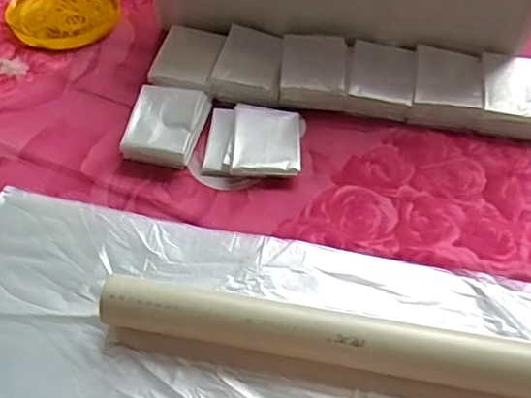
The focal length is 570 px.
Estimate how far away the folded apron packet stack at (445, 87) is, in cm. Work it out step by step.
Endpoints: (441, 49), (441, 128)
Physical size ≈ 8.0 cm
Apparent size = 128 - 49 = 79 px
Depth = focal length * physical size / apparent size = 570 * 8.0 / 79 = 57.7 cm
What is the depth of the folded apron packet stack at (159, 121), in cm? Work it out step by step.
Endpoints: (179, 88), (150, 163)
Physical size ≈ 7.9 cm
Apparent size = sqrt((179 - 150)^2 + (163 - 88)^2) = 80 px
Depth = focal length * physical size / apparent size = 570 * 7.9 / 80 = 56.3 cm
